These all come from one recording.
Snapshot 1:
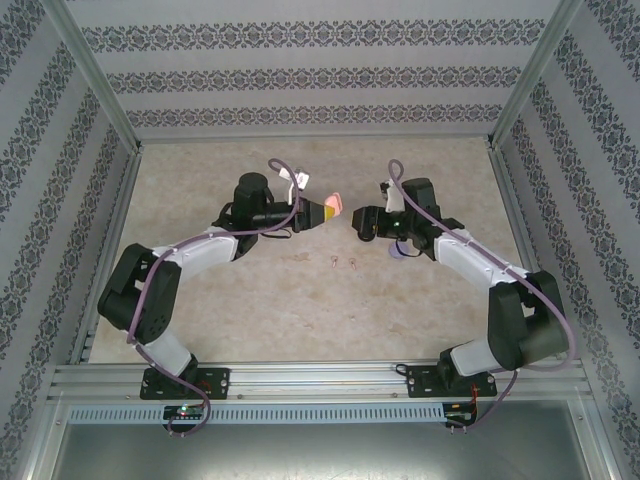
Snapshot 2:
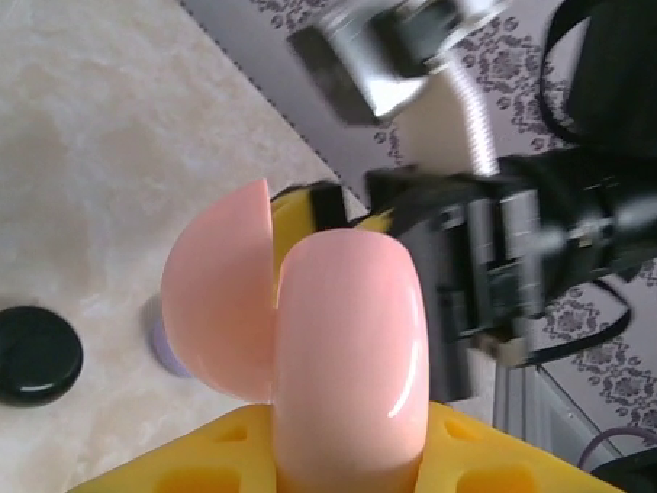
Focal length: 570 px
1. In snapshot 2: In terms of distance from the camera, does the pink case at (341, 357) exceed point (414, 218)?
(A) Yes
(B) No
B
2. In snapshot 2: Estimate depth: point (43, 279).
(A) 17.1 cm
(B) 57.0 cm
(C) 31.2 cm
C
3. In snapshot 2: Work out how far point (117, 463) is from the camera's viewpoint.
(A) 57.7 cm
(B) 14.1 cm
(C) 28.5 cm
C
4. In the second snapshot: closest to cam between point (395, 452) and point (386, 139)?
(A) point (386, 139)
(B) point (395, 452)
B
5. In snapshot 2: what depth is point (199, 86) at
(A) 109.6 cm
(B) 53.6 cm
B
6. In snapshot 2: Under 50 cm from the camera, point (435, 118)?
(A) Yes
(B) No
A
